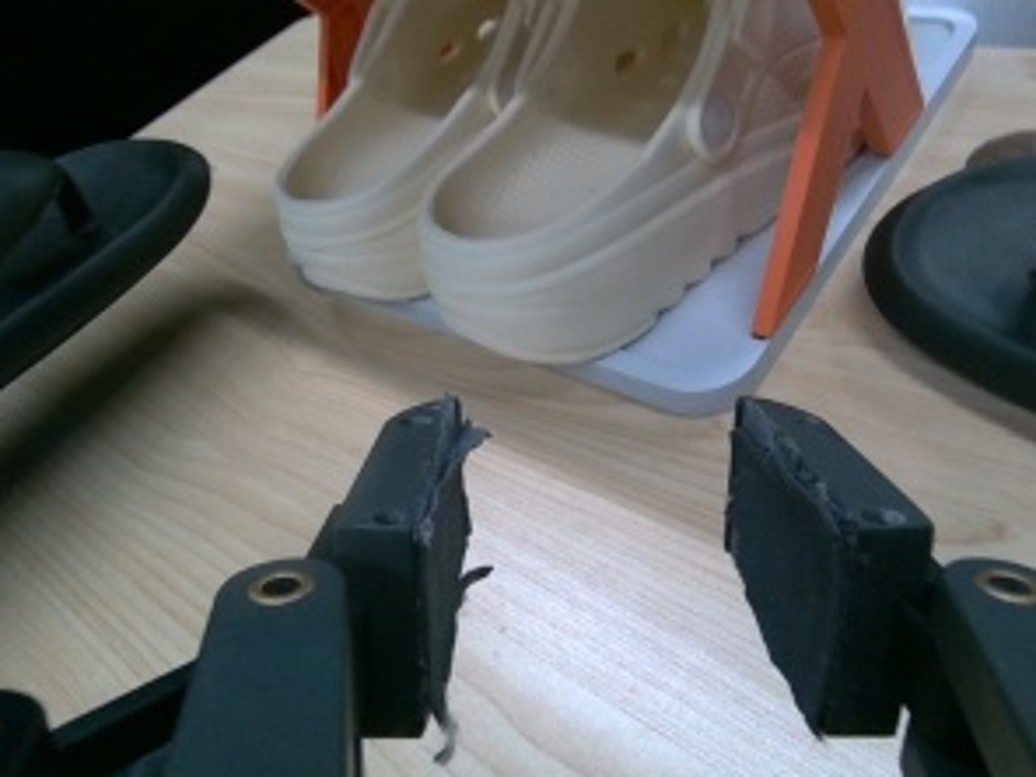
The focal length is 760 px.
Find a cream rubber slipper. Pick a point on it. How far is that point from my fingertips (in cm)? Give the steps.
Where the fingertips would meet: at (597, 463), depth ≈ 11.2 cm
Cream rubber slipper: at (617, 180), depth ≈ 23.9 cm
Forward = object depth - fingertip depth = 23.9 - 11.2 = 12.7 cm
Right of the fingertips ≈ 1.6 cm
Down from the fingertips ≈ -8.2 cm
Total distance = sqrt(forward^2 + right^2 + down^2) = sqrt(12.7^2 + 1.6^2 + (-8.2)^2) = 15.2 cm
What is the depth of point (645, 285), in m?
0.26
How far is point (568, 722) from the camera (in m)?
0.20
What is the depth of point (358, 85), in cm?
33.4
